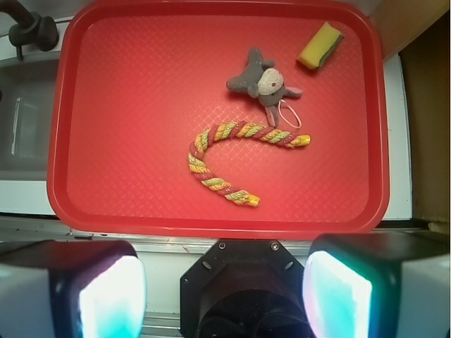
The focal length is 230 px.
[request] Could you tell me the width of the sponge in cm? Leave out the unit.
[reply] 3.2
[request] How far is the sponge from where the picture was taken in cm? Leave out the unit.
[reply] 29.1
